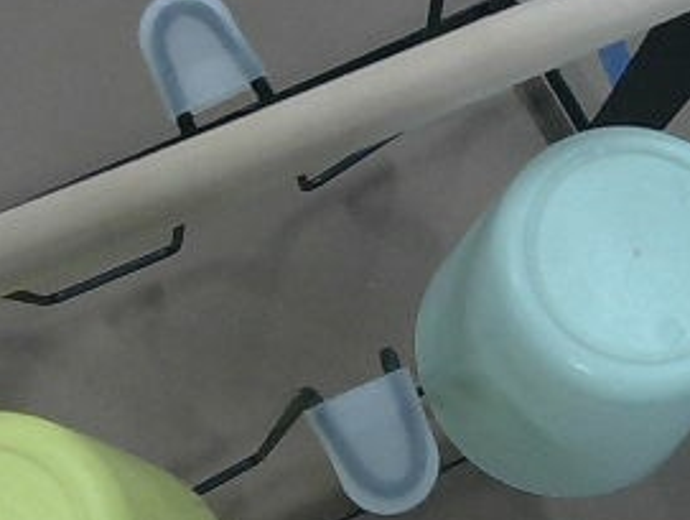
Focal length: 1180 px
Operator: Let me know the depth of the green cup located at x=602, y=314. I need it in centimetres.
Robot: 22.8 centimeters.
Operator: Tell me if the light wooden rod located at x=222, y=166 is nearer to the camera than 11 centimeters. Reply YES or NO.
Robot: NO.
